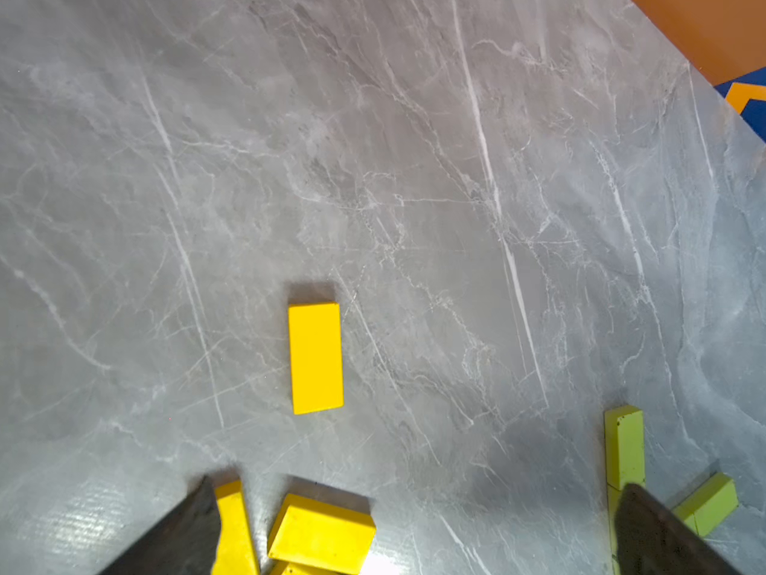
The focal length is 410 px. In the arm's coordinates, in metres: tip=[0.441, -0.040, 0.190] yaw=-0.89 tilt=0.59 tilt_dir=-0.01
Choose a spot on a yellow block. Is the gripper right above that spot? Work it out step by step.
Yellow block: pixel (314, 322)
Going straight down, the gripper lands at: (316, 362)
Error right in the picture ≈ -0.002 m
Error up in the picture ≈ 0.022 m
Picture right, in the arm's axes = (cos(yaw), sin(yaw)) = (cos(-0.89), sin(-0.89)) = (0.629, -0.777)
Picture up, in the arm's axes = (-sin(yaw), cos(yaw)) = (0.777, 0.629)
Move = error right × picture right + error up × picture up = -0.002 × (0.629, -0.777) + 0.022 × (0.777, 0.629) = (0.016, 0.015) m
Target = tip + move = (0.441, -0.040) + (0.016, 0.015) = (0.457, -0.025) m
Length of the move = √(0.016² + 0.015²) = 0.022 m
Lined up (within 0.02 m)? 0.022 ≥ 0.02, so no
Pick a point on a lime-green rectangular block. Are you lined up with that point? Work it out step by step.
Lime-green rectangular block: pixel (624, 418)
Going straight down, the gripper lands at: (316, 362)
Error right in the picture ≈ 0.252 m
Error up in the picture ≈ -0.067 m
Picture right, in the arm's axes = (cos(yaw), sin(yaw)) = (cos(-0.89), sin(-0.89)) = (0.629, -0.777)
Picture up, in the arm's axes = (-sin(yaw), cos(yaw)) = (0.777, 0.629)
Move = error right × picture right + error up × picture up = 0.252 × (0.629, -0.777) + (-0.067) × (0.777, 0.629) = (0.106, -0.238) m
Target = tip + move = (0.441, -0.040) + (0.106, -0.238) = (0.547, -0.278) m
Length of the move = √(0.106² + (-0.238)²) = 0.261 m
Lined up (within 0.02 m)? 0.261 ≥ 0.02, so no
